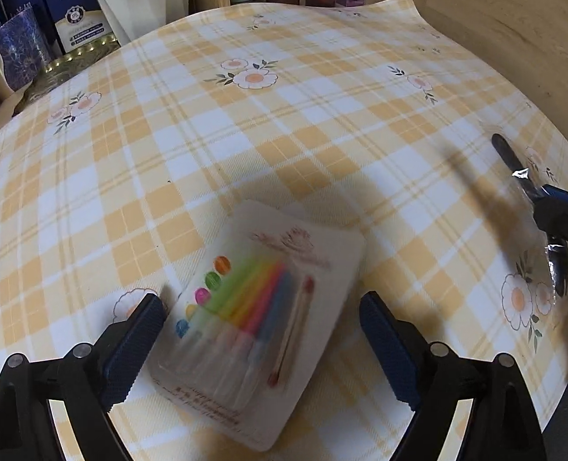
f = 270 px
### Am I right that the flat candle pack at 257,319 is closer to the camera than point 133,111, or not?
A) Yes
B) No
A

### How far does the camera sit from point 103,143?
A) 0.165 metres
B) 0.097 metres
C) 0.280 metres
A

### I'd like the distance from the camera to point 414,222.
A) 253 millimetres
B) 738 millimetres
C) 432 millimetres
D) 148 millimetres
D

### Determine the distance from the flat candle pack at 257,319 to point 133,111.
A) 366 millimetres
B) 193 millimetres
B

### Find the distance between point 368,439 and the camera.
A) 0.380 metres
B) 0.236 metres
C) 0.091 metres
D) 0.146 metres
C

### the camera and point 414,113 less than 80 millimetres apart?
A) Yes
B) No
B

